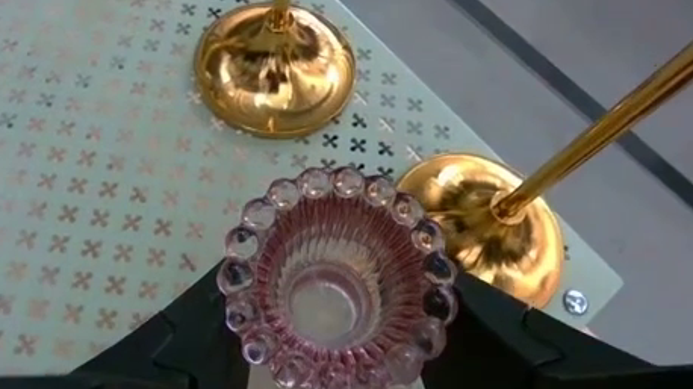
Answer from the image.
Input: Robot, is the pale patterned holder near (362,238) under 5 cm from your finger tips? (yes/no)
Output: Yes
